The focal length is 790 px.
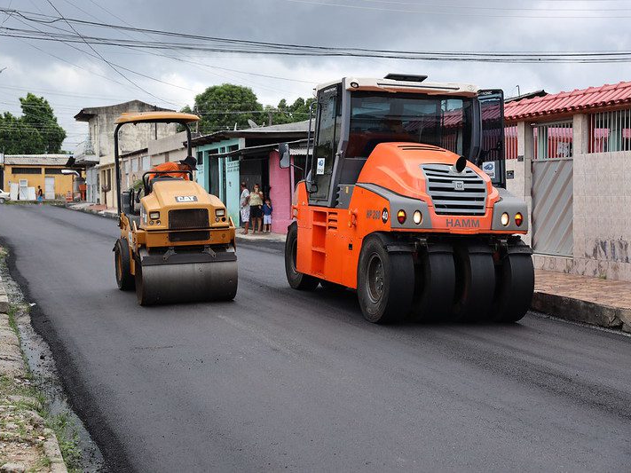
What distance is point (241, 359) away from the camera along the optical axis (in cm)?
804

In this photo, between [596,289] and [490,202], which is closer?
[490,202]

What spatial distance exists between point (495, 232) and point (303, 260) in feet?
11.9

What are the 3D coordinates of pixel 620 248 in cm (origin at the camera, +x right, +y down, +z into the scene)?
(523, 20, 1362)

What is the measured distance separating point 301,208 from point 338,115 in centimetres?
212

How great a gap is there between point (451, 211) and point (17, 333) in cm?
559

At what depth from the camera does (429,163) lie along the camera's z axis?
10100mm

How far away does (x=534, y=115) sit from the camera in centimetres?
1553

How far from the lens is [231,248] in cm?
1203

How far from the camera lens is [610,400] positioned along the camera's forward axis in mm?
6568

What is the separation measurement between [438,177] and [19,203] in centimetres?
7240

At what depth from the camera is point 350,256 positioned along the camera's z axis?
1087cm

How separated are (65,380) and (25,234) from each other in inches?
913

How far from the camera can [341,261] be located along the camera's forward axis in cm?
1119

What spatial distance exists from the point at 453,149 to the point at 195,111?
6587cm

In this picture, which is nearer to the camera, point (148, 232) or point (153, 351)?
point (153, 351)

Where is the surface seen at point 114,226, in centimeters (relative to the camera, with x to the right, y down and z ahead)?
(-867, -42, 3403)

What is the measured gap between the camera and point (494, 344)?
887 centimetres

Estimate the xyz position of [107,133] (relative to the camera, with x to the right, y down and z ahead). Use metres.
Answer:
(-19.52, -9.68, 73.97)

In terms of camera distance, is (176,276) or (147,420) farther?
(176,276)

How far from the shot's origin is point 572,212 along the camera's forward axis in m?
14.9

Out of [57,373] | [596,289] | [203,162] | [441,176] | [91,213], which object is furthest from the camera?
[91,213]

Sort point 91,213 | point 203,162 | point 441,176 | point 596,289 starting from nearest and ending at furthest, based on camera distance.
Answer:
point 441,176, point 596,289, point 203,162, point 91,213
